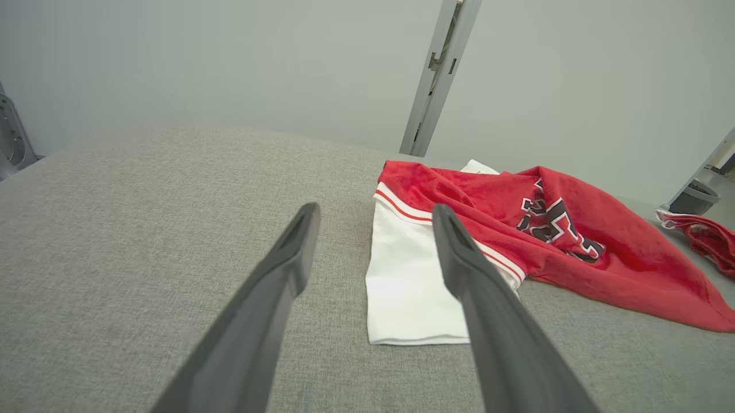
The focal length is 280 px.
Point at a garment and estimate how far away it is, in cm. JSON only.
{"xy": [565, 237], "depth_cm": 27.5}
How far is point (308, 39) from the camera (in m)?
0.603
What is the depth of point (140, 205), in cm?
24.2
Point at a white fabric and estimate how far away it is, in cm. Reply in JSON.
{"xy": [414, 310], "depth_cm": 20.6}
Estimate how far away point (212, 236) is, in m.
0.229
